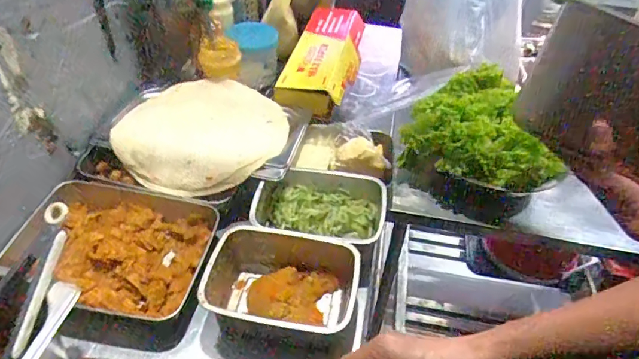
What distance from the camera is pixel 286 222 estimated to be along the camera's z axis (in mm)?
708

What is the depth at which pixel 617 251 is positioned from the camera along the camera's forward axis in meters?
0.743

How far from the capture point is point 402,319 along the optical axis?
1317 mm

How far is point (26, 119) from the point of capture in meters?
0.616

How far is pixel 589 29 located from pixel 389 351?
0.454m

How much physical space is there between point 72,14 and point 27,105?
0.173 m

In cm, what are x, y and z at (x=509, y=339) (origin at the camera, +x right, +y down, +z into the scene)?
(15.6, 13.1, 37.6)

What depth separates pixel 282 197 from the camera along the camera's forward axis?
71.5 cm

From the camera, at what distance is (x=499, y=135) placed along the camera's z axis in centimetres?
73.6

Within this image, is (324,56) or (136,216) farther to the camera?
(324,56)

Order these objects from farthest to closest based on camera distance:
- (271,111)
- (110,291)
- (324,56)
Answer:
(324,56) > (271,111) > (110,291)

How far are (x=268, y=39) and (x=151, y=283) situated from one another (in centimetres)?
55.9

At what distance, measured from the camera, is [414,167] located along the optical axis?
0.758 metres

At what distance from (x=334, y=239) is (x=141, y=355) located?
0.918 feet

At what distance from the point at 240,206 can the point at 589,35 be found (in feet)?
1.691

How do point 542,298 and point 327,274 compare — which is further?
point 542,298

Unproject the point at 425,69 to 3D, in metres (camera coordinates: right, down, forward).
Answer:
(0.246, -0.257, 1.067)

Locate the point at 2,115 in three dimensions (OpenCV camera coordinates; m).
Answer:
(-0.402, -0.081, 0.581)

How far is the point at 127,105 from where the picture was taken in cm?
81.8

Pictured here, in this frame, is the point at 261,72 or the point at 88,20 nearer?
the point at 88,20

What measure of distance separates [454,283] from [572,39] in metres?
1.258

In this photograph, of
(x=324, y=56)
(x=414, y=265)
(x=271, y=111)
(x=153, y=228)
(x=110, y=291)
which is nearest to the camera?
(x=110, y=291)

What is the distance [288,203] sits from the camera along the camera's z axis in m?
0.714
